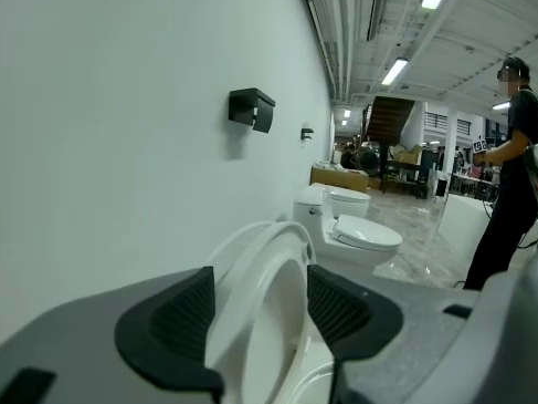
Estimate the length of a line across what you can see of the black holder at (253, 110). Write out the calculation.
Physical size ≈ 11.9 cm
Edge pixels: (246, 125), (255, 88)
Size in the image = √((255 - 246)² + (125 - 88)²) = 38 px
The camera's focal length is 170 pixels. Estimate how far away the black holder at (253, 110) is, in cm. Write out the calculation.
Depth = focal length × physical size / size in the image = 170 × 11.9 / 38 = 53.2 cm
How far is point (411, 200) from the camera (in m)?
2.917
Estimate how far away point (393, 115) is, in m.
3.668
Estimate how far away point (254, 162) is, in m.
0.741
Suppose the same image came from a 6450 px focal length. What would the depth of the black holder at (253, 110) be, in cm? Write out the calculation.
Depth = focal length × physical size / size in the image = 6450 × 11.9 / 38 = 2019.9 cm
